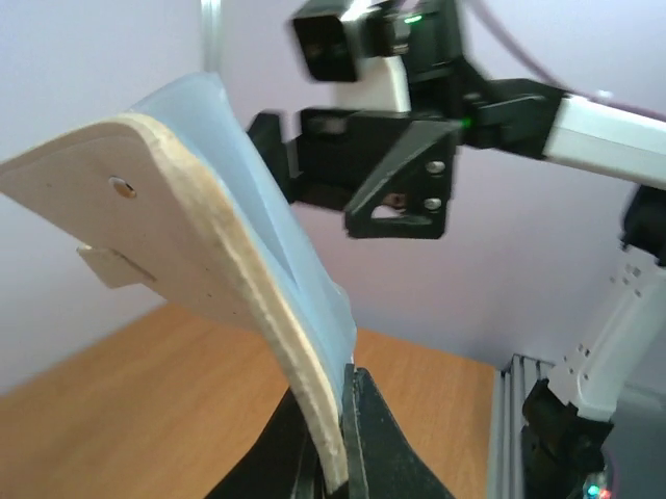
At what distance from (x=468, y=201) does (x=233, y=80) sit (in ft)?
1.823

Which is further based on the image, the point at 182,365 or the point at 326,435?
the point at 182,365

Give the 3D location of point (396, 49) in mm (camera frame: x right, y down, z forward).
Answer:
(40, -118, 242)

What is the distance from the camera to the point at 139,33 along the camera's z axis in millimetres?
725

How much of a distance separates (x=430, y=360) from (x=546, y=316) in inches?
9.33

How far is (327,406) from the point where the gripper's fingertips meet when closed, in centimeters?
2.6

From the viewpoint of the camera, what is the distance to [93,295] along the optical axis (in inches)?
29.15

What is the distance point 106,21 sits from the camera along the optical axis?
2.177 feet

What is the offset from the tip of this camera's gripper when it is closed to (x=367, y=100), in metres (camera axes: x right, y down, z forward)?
(0.023, -0.125, 0.158)

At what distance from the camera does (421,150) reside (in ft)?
0.696

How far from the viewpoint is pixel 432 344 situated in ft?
2.872

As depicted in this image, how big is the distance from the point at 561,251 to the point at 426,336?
316 millimetres

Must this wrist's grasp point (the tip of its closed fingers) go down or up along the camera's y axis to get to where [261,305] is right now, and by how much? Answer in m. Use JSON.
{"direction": "up", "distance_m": 0.024}

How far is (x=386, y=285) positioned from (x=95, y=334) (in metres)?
0.580

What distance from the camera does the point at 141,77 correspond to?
74.4 centimetres

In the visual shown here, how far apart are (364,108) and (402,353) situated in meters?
0.636

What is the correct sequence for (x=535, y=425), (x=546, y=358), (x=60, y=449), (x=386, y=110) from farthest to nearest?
(x=546, y=358) > (x=60, y=449) > (x=535, y=425) > (x=386, y=110)

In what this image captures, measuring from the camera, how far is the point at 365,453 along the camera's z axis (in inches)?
2.34

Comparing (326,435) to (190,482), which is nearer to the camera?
(326,435)

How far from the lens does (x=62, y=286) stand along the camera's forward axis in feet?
2.237

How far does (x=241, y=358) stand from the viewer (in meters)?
0.756

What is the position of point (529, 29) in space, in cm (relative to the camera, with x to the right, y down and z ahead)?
(31.7, -34.6, 64.2)

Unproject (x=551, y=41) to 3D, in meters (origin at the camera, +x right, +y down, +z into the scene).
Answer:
(0.349, -0.325, 0.636)

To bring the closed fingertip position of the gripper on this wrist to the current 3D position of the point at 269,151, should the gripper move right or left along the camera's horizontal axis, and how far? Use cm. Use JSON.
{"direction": "left", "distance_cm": 4.0}

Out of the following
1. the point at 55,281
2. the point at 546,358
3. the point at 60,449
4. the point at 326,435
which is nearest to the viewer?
the point at 326,435

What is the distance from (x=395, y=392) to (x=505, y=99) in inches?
21.19

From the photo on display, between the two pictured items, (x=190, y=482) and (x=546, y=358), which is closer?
(x=190, y=482)
